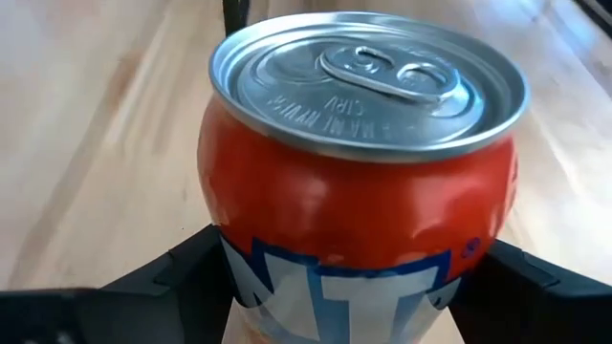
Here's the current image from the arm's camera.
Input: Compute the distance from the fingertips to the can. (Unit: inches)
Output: 2.4 in
